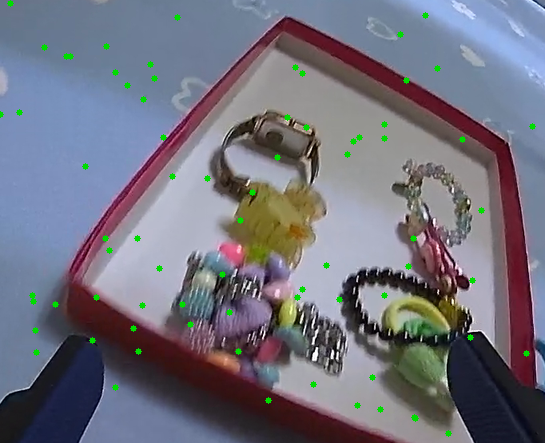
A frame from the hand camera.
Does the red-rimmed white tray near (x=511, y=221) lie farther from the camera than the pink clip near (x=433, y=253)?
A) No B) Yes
B)
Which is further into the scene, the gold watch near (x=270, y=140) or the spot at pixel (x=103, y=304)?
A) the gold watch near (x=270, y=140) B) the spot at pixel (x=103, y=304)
A)
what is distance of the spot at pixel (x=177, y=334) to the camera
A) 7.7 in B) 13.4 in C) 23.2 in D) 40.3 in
A)
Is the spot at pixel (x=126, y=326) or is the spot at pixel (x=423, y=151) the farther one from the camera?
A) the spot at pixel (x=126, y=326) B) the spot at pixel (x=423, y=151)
B)
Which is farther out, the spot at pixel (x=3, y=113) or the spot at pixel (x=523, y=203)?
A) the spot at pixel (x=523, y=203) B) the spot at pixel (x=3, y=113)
A)
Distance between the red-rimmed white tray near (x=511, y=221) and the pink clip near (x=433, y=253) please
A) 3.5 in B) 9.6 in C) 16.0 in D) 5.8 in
A)
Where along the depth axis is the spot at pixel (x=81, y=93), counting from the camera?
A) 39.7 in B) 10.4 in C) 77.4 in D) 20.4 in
B)
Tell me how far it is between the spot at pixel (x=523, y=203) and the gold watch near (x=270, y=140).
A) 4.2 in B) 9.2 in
B)
